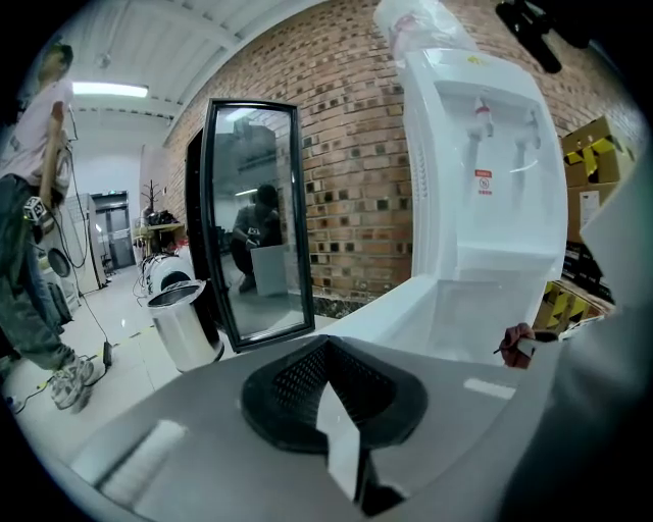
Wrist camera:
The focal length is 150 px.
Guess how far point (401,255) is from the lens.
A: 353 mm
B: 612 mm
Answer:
B
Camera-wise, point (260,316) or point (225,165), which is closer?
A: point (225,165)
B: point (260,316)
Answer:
A
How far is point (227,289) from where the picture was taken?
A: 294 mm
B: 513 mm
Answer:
B
